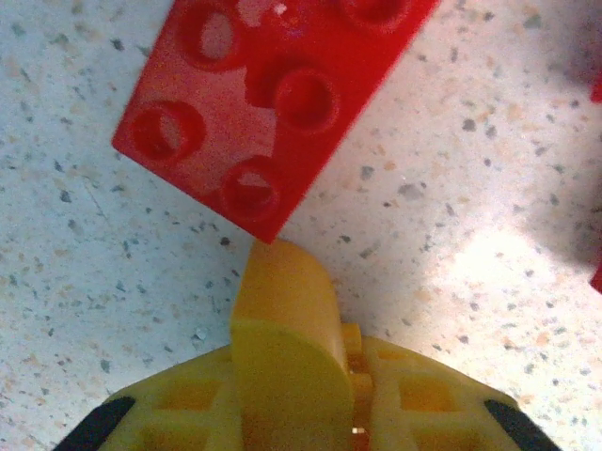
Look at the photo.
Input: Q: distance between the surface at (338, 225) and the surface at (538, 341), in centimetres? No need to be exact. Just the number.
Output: 6
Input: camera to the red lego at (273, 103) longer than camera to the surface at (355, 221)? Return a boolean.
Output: False
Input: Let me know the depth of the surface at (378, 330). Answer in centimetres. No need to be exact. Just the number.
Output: 9
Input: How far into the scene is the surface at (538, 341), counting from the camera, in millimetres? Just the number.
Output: 88
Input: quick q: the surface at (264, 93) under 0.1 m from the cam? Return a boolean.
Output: True
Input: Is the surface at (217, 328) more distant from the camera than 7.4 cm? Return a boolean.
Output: True
